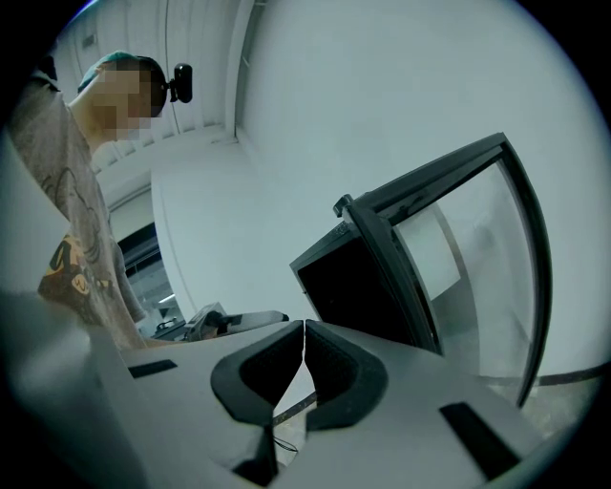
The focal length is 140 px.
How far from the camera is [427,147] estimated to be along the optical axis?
0.352 meters

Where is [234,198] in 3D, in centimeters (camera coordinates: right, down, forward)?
(-62.4, -40.8, 113.9)

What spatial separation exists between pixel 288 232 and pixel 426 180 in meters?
1.111

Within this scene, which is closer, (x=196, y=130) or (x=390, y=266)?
(x=390, y=266)

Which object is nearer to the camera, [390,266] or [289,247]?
[390,266]

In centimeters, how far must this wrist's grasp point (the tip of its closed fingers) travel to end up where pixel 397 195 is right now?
14.4

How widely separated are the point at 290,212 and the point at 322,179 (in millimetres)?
400

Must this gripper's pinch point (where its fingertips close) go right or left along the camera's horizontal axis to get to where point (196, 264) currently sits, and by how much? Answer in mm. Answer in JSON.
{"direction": "left", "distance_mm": 782}

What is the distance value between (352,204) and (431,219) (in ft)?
0.367

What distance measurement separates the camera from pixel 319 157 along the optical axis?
712 mm

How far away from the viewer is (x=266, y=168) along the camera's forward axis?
1140 mm

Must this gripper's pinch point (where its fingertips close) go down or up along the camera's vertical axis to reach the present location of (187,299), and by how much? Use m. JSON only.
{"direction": "down", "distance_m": 0.316}

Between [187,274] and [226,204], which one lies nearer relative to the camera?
[187,274]

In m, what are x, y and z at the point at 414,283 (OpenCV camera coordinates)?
(0.112, 0.039, 0.126)

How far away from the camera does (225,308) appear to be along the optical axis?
0.867 metres

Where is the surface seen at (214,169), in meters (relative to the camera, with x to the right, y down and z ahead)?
(-0.885, -0.729, 1.153)

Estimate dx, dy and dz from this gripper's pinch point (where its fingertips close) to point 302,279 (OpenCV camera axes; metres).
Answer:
(-0.007, 0.057, 0.351)

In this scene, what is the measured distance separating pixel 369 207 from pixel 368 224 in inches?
0.67

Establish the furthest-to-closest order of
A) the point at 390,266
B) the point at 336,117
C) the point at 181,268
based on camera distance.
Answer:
the point at 181,268 → the point at 336,117 → the point at 390,266

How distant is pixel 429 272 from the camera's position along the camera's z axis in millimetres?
144

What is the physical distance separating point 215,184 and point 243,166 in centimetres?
35.2

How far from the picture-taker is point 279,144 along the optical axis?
0.926 meters

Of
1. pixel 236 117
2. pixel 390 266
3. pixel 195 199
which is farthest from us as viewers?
pixel 236 117

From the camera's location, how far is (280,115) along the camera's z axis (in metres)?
0.806

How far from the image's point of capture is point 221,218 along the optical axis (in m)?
1.046

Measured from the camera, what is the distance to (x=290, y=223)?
111.5cm

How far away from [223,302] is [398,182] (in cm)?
109.8
